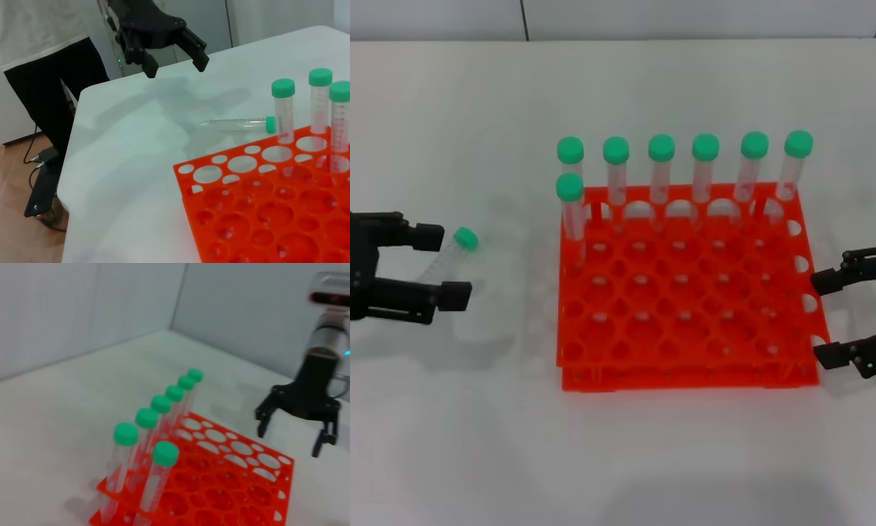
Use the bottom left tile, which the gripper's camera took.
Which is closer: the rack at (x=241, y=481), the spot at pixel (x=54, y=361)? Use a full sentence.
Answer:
The rack at (x=241, y=481) and the spot at pixel (x=54, y=361) differ in depth, and the closer of them is the rack at (x=241, y=481).
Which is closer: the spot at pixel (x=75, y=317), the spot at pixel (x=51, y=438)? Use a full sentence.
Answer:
The spot at pixel (x=75, y=317) and the spot at pixel (x=51, y=438) differ in depth, and the closer of them is the spot at pixel (x=51, y=438).
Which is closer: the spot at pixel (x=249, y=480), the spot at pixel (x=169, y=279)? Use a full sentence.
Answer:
The spot at pixel (x=249, y=480) and the spot at pixel (x=169, y=279) differ in depth, and the closer of them is the spot at pixel (x=249, y=480).
